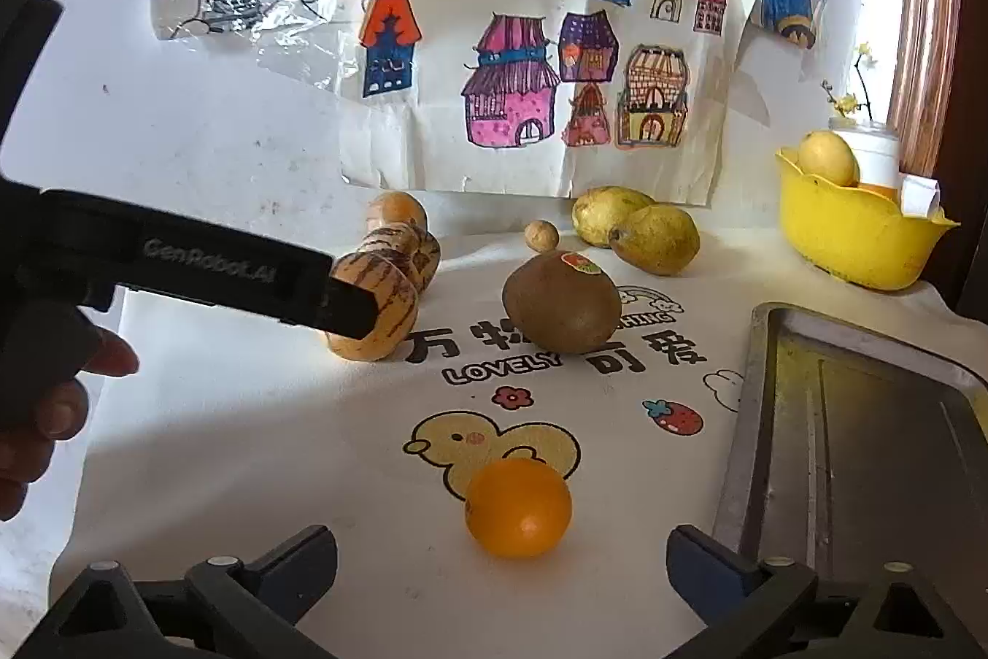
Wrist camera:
Weighing the orange at [518, 507] against the printed cloth at [219, 409] for camera distance, the nearer is the orange.
Edge to edge, the orange at [518, 507] spans 1.4 in.
The distance between the lens and the metal tray at [897, 452] is 9.6 in.
